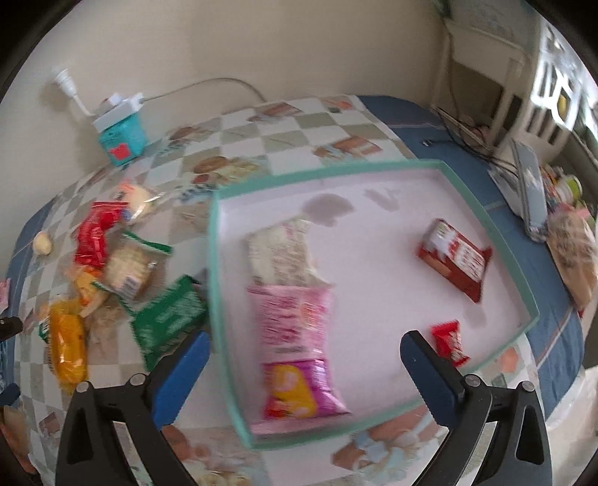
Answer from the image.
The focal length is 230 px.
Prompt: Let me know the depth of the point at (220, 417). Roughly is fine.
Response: Close to 14 centimeters.

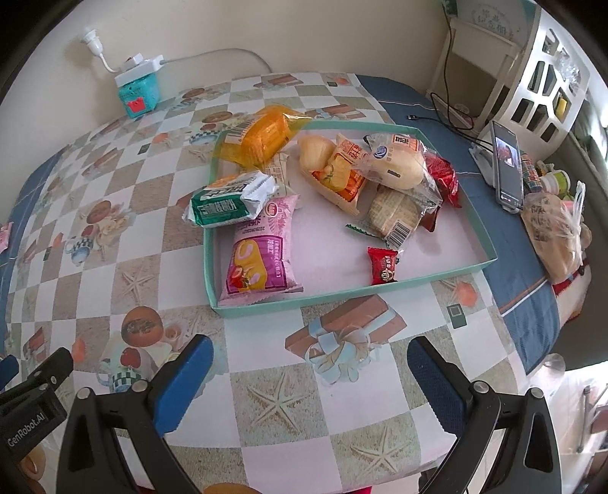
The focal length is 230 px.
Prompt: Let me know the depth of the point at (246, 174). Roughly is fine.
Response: Close to 19 centimeters.

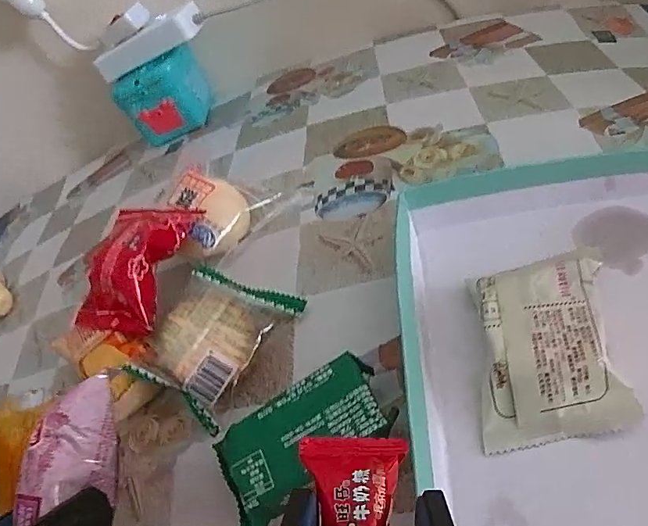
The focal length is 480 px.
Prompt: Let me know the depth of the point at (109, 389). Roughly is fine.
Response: Close to 18 centimeters.

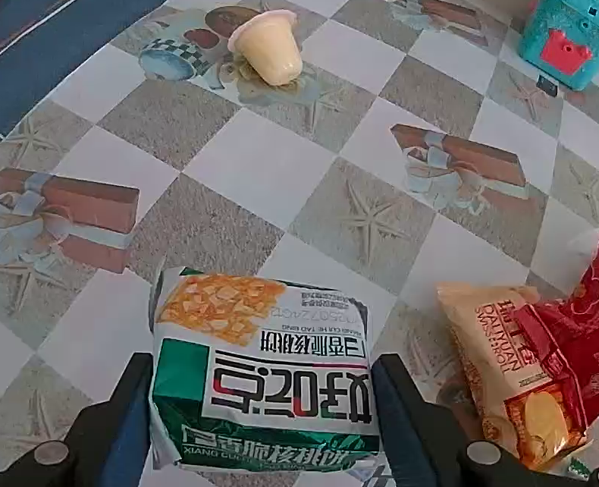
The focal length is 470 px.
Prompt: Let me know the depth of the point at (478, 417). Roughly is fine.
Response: Close to 21 centimeters.

